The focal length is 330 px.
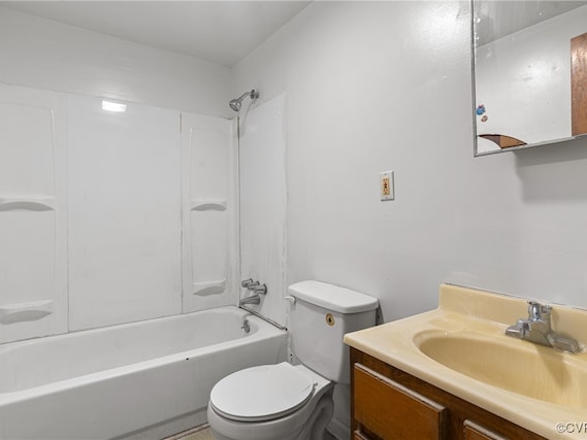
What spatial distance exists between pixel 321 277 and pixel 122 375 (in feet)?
3.63

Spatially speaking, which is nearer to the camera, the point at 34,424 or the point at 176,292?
the point at 34,424

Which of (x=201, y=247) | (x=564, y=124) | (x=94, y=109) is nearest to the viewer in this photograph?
(x=564, y=124)

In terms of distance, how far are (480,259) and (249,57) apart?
7.13 feet

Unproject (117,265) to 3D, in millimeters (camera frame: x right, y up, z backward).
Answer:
(-1220, -314, -2250)

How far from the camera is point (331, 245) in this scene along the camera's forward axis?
1771mm

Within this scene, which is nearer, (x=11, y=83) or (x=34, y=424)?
(x=34, y=424)

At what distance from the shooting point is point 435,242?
1.28 metres

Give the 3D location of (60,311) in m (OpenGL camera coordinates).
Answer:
(-1.48, -0.58, -2.06)

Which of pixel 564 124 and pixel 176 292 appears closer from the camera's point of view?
pixel 564 124

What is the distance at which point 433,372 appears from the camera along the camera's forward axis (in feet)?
2.47

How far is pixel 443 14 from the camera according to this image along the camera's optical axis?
123 centimetres

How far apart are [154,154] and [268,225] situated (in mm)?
994

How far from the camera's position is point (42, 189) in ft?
6.58

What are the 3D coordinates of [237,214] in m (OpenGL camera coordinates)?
(-0.46, 0.04, -2.71)

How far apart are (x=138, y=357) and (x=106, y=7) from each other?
2.22 m

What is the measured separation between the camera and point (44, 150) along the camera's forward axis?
6.59ft

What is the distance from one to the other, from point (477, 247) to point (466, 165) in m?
0.29

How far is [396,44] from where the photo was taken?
1.41 metres

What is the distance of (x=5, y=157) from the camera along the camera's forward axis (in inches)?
74.9

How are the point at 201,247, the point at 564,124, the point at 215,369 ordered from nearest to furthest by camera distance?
1. the point at 564,124
2. the point at 215,369
3. the point at 201,247

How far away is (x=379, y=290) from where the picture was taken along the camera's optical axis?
151 cm

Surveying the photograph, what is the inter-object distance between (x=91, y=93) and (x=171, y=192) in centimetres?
82
